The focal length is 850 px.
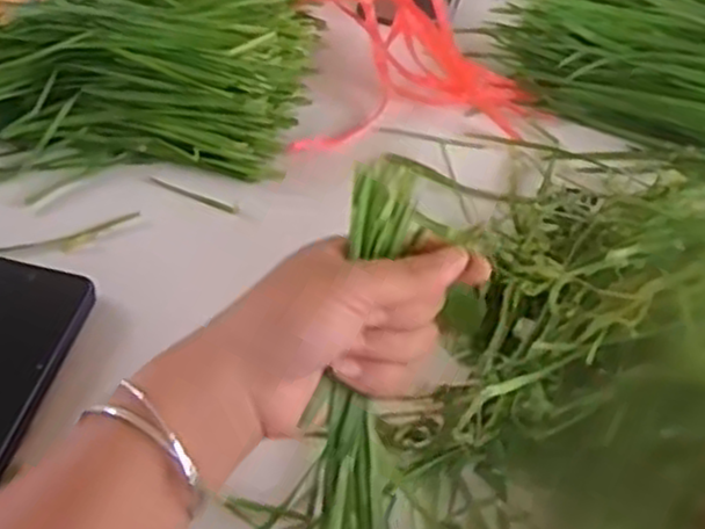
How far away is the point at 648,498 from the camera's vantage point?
41.4cm

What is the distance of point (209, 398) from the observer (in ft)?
1.12

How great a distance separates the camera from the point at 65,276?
0.48 metres

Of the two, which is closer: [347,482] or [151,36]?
[347,482]

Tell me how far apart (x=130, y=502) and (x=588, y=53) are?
1.495 feet

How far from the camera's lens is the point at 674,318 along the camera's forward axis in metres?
0.42

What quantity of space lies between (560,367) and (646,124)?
0.805ft

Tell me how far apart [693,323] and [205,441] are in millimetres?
238

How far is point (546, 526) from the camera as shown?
422mm

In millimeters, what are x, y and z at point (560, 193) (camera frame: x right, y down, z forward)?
(132, -48, 555)

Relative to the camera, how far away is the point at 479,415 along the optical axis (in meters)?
0.42

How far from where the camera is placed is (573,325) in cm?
43.4

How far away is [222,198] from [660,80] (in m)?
0.31

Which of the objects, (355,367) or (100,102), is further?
(100,102)

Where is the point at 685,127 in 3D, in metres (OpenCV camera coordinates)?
(0.226, -0.096, 0.590)

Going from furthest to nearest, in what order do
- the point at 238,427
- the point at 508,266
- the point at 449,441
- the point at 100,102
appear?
1. the point at 100,102
2. the point at 508,266
3. the point at 449,441
4. the point at 238,427

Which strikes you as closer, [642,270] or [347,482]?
[347,482]

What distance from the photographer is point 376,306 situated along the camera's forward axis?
0.36 meters

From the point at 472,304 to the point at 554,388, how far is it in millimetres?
62

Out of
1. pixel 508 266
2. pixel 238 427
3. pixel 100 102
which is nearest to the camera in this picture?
pixel 238 427

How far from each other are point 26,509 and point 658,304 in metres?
0.30

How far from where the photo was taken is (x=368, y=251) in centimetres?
37.7

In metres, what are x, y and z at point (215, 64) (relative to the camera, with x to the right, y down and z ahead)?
(-0.095, -0.137, 0.559)
